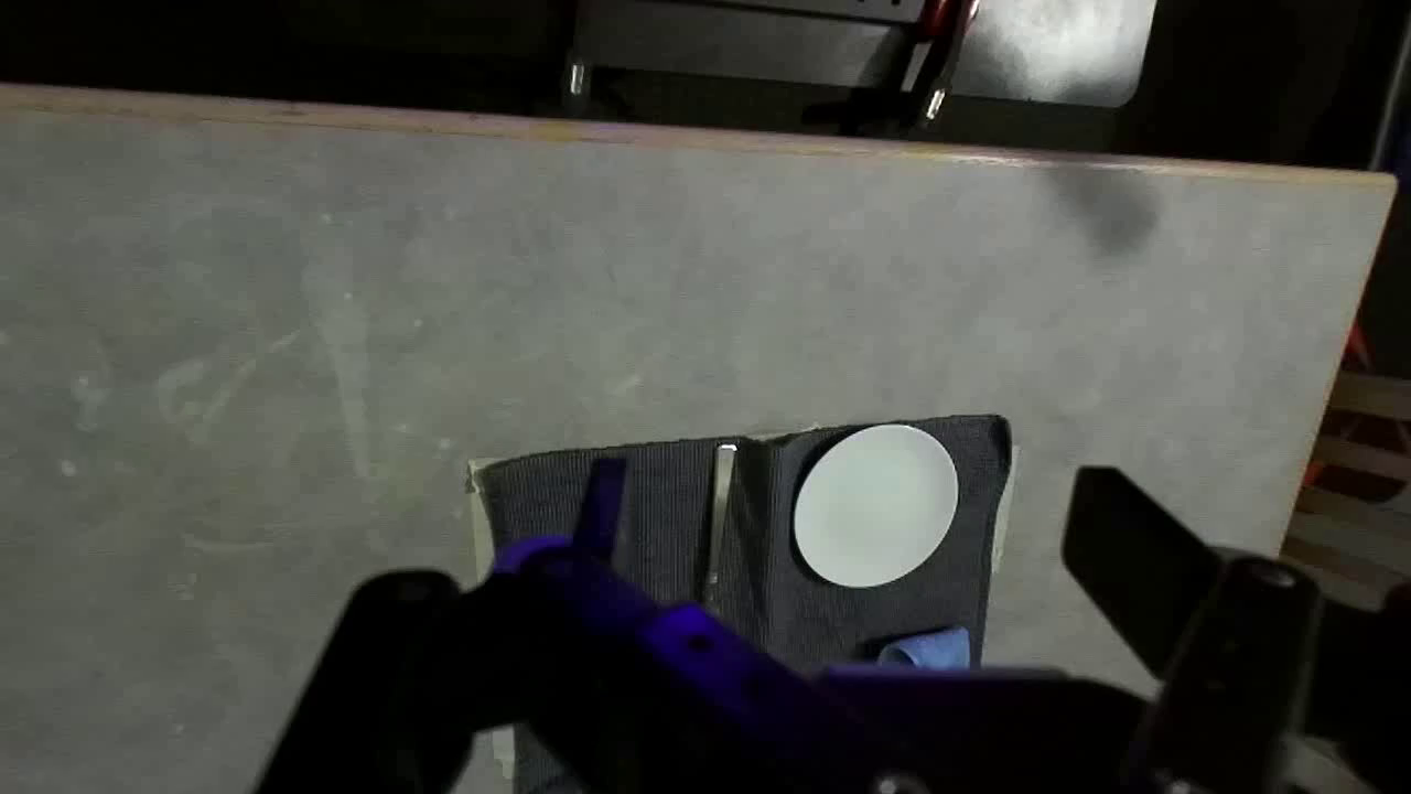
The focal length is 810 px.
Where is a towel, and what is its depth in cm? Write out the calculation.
Position in the image: (936, 648)
Opposite edges: (882, 648), (969, 648)
Size in pixels = 969 - 882 = 87 px
Physical size ≈ 7.7 cm
Depth = focal length · physical size / size in pixels = 810 · 7.7 / 87 = 71.7 cm
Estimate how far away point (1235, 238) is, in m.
0.667
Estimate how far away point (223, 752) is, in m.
0.573
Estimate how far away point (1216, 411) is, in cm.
72.1
